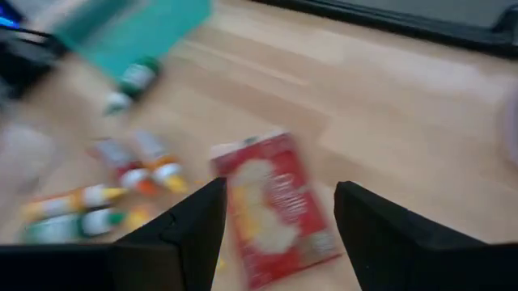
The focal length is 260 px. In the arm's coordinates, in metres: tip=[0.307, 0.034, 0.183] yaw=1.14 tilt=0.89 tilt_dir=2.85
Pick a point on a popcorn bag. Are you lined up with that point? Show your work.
Popcorn bag: pixel (285, 239)
Spot straight below the gripper: (299, 251)
Error right in the image ≈ -0.014 m
Error up in the image ≈ 0.012 m
Image right, in the arm's axes = (cos(yaw), sin(yaw)) = (cos(1.14), sin(1.14)) = (0.418, 0.909)
Image up, in the arm's axes = (-sin(yaw), cos(yaw)) = (-0.909, 0.418)
Move = error right · image right + error up · image up = -0.014 · (0.418, 0.909) + 0.012 · (-0.909, 0.418) = (-0.017, -0.008) m
Goal = tip + move = (0.307, 0.034) + (-0.017, -0.008) = (0.290, 0.026) m
Length of the move = √((-0.017)² + (-0.008)²) = 0.019 m
Lined up (within 0.02 m)? 0.019 < 0.02, so yes
